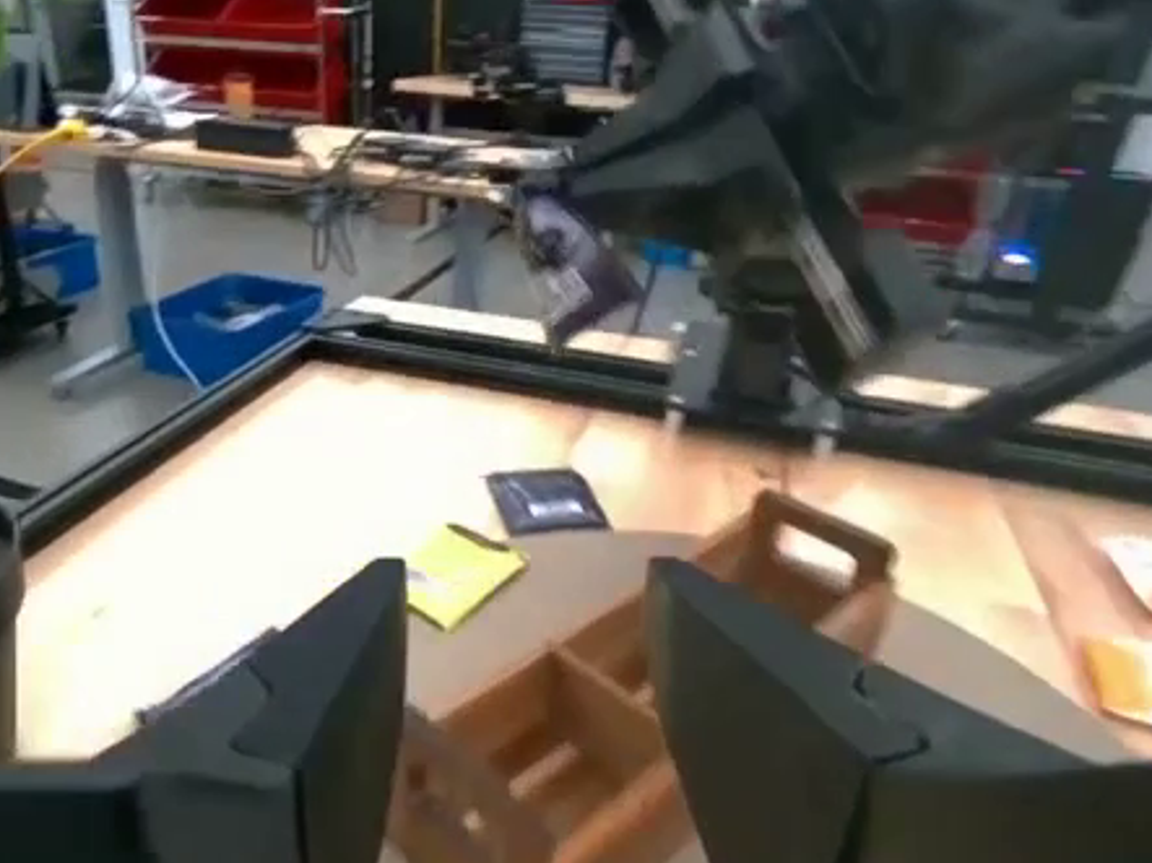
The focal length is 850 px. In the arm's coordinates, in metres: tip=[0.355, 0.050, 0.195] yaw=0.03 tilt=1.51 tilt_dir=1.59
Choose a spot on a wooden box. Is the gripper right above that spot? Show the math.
Wooden box: pixel (594, 825)
Going straight down, the gripper lands: below the image
Gap right in the image ≈ 0.043 m
Gap up in the image ≈ 0.101 m
Image right, in the arm's axes = (cos(yaw), sin(yaw)) = (cos(0.03), sin(0.03)) = (1.000, 0.030)
Image up, in the arm's axes = (-sin(yaw), cos(yaw)) = (-0.030, 1.000)
Move = gap right * image right + gap up * image up = 0.043 * (1.000, 0.030) + 0.101 * (-0.030, 1.000) = (0.040, 0.102) m
Target = tip + move = (0.355, 0.050) + (0.040, 0.102) = (0.395, 0.152) m
Distance to move = sqrt(0.040^2 + 0.102^2) = 0.110 m
Lined up (within 0.02 m)? 0.110 >= 0.02, so no
